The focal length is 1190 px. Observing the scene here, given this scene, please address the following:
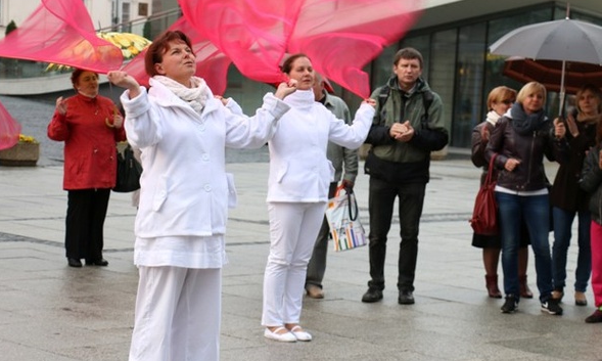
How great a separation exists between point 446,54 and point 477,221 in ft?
98.0

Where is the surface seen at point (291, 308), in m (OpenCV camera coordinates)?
(-0.06, 0.90, 8.38)

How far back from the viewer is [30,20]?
22.3ft

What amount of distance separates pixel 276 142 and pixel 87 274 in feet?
10.6

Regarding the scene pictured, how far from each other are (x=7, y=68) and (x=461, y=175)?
81.5ft

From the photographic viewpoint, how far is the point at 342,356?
7.72m

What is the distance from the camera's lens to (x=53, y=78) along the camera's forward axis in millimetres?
47831

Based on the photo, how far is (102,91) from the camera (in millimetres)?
24060

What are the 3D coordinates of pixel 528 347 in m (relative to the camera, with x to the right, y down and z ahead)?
(1.60, 1.17, 8.35)

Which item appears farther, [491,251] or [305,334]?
[491,251]

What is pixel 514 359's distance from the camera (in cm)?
786

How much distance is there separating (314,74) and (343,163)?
96.2 inches

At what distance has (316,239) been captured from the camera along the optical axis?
9.45 m

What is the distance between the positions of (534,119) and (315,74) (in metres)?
2.21

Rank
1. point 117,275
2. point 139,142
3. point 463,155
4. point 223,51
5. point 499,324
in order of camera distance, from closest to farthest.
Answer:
point 139,142 → point 223,51 → point 499,324 → point 117,275 → point 463,155

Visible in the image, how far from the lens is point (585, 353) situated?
8.22m

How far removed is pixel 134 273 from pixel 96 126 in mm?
1541

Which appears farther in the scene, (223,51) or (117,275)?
(117,275)

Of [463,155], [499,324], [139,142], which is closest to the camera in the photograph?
[139,142]

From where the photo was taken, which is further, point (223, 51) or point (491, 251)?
point (491, 251)

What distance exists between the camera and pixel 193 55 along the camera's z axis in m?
6.25

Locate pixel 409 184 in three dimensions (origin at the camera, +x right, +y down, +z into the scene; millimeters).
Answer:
(912, 34, 10012)

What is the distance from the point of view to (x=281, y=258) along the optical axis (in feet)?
27.4
